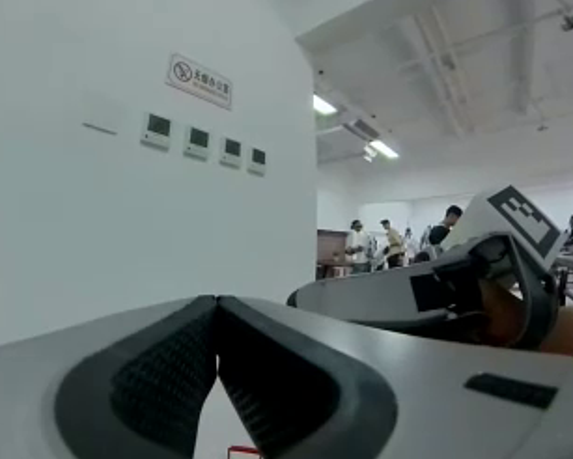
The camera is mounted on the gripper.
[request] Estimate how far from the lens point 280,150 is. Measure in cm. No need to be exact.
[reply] roughly 104 centimetres
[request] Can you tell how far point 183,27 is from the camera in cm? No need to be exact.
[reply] roughly 68 centimetres
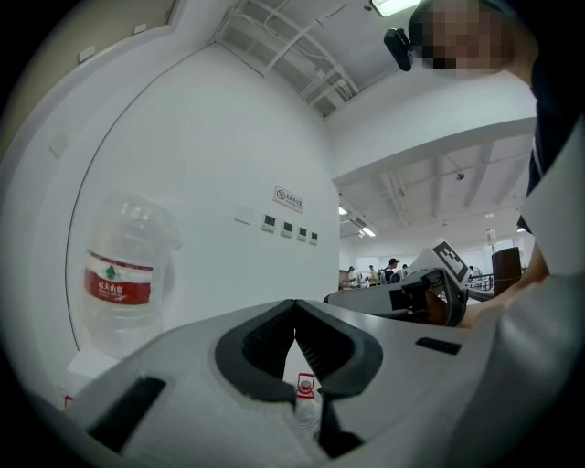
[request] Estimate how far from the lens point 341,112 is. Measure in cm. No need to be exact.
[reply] roughly 147 centimetres
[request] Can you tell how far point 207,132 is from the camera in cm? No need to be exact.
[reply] roughly 56 centimetres
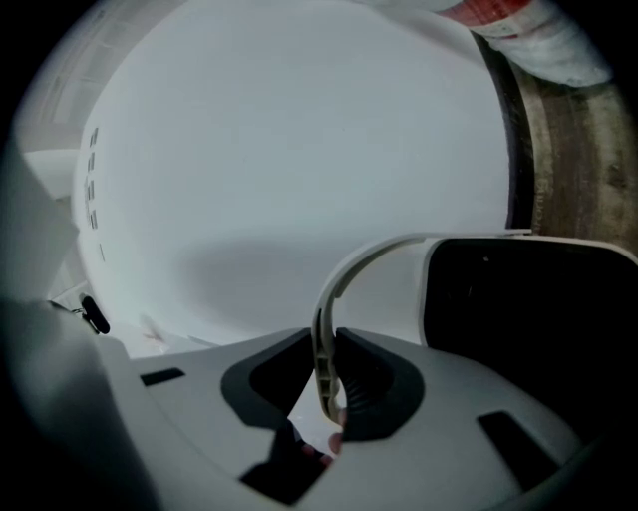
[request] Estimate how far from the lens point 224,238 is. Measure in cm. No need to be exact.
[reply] roughly 20 centimetres
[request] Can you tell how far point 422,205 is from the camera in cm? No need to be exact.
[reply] roughly 16 centimetres
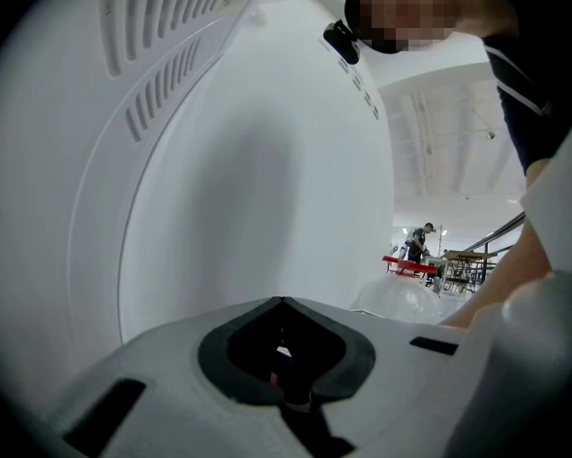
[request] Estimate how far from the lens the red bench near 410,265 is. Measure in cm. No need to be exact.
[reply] roughly 37 centimetres
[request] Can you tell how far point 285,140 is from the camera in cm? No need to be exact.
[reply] roughly 25 centimetres
